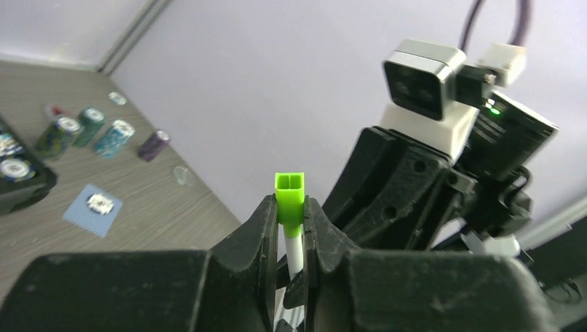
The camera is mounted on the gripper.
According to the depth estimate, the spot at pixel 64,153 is 49.7 centimeters from the camera.
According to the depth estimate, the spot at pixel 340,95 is 71.5 centimeters from the camera.
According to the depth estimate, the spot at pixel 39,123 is 49.8 centimeters from the camera.
